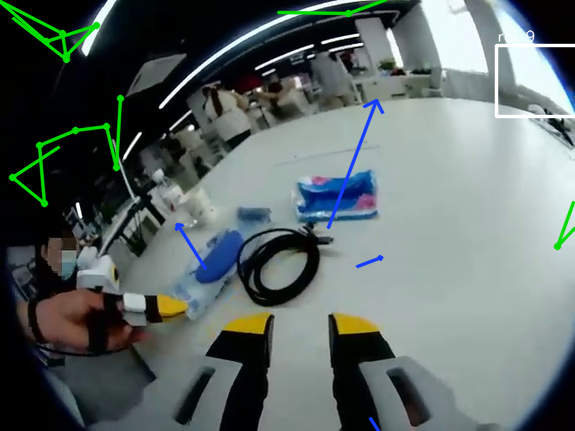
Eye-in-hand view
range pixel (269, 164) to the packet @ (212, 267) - 14 in
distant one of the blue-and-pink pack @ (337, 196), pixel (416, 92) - Pixel (416, 92)
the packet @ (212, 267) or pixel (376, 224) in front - Pixel (376, 224)
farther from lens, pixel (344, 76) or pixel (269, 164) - Pixel (344, 76)
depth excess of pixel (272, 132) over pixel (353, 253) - 27 in
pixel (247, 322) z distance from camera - 4 in
